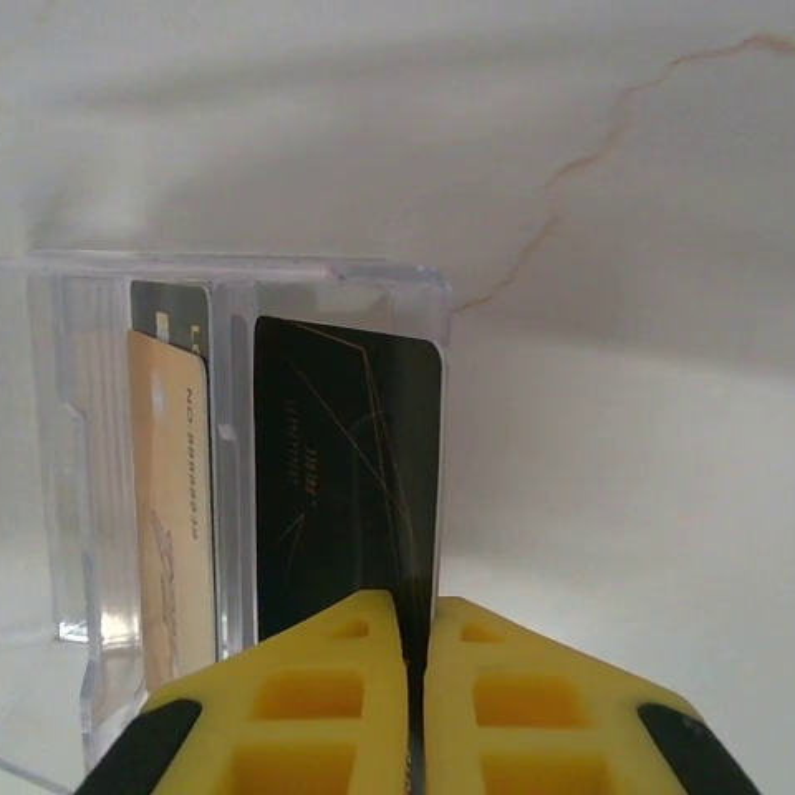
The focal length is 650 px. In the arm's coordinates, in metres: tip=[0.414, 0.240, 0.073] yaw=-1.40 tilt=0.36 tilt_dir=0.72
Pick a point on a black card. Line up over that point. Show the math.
Black card: at (348, 401)
Where the gripper would land: (466, 505)
Error right in the image ≈ -0.012 m
Error up in the image ≈ 0.032 m
Image right, in the arm's axes = (cos(yaw), sin(yaw)) = (cos(-1.40), sin(-1.40)) = (0.170, -0.985)
Image up, in the arm's axes = (-sin(yaw), cos(yaw)) = (0.985, 0.170)
Move = error right × image right + error up × image up = -0.012 × (0.170, -0.985) + 0.032 × (0.985, 0.170) = (0.029, 0.017) m
Target = tip + move = (0.414, 0.240) + (0.029, 0.017) = (0.443, 0.257) m
Distance to move = √(0.029² + 0.017²) = 0.034 m
Lined up before moving (within 0.02 m)? 0.034 ≥ 0.02, so no
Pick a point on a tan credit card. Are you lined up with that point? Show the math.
Tan credit card: at (168, 376)
Where the gripper would land: (466, 505)
Error right in the image ≈ -0.054 m
Error up in the image ≈ 0.033 m
Image right, in the arm's axes = (cos(yaw), sin(yaw)) = (cos(-1.40), sin(-1.40)) = (0.170, -0.985)
Image up, in the arm's axes = (-sin(yaw), cos(yaw)) = (0.985, 0.170)
Move = error right × image right + error up × image up = -0.054 × (0.170, -0.985) + 0.033 × (0.985, 0.170) = (0.023, 0.059) m
Target = tip + move = (0.414, 0.240) + (0.023, 0.059) = (0.437, 0.299) m
Distance to move = √(0.023² + 0.059²) = 0.063 m
Lined up (within 0.02 m)? 0.063 ≥ 0.02, so no
